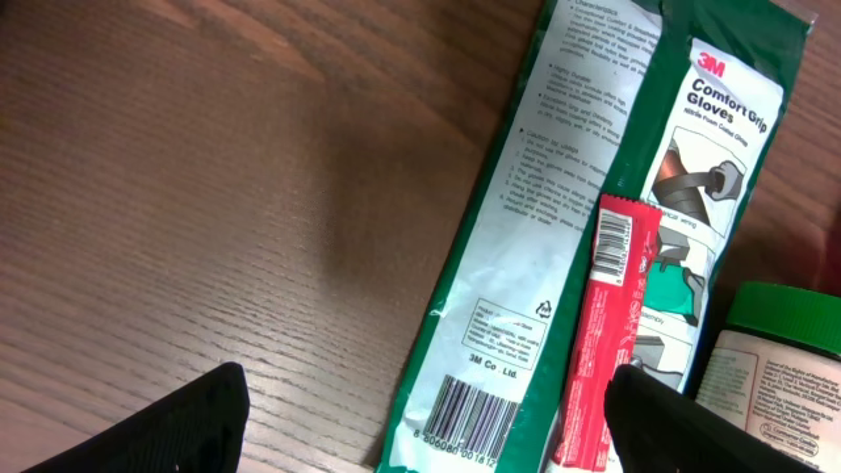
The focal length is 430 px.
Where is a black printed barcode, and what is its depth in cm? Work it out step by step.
Pixel: (471, 418)
Edge pixels: (435, 404), (508, 434)
Size in pixels = sqrt((508 - 435)**2 + (434 - 404)**2) = 79 px
True size ~ 3.5 cm
Distance from the camera = focal length * true size / size in pixels = 430 * 3.5 / 79 = 19.1 cm
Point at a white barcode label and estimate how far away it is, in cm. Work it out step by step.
Pixel: (614, 224)
Edge pixels: (606, 281), (617, 213)
Size in pixels = sqrt((617 - 606)**2 + (281 - 213)**2) = 69 px
True size ~ 3.1 cm
Distance from the camera = focal length * true size / size in pixels = 430 * 3.1 / 69 = 19.3 cm
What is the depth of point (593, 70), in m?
0.195
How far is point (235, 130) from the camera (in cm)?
18.9
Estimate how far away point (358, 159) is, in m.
0.196
